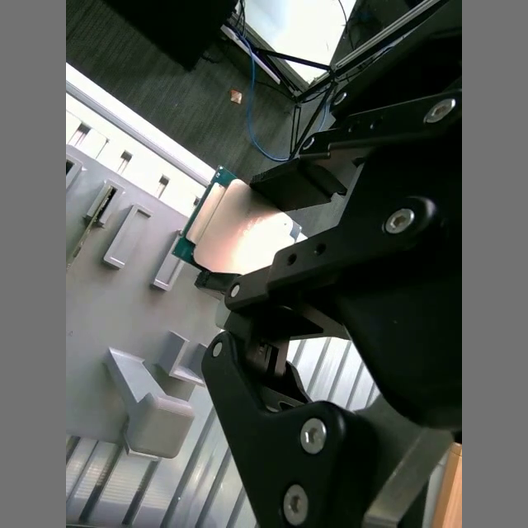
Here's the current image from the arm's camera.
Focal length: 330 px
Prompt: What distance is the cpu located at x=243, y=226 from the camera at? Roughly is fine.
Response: 0.15 m

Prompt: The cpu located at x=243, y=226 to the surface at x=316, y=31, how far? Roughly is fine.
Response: 1.53 m

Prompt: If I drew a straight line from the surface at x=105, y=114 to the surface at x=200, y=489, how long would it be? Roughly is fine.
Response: 0.39 m

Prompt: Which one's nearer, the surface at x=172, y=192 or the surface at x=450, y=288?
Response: the surface at x=450, y=288

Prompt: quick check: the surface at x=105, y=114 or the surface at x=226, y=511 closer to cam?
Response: the surface at x=105, y=114

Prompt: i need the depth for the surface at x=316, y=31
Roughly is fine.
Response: 1.34 m

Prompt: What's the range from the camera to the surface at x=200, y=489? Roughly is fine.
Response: 0.34 m

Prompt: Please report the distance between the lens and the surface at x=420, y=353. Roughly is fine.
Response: 0.06 m

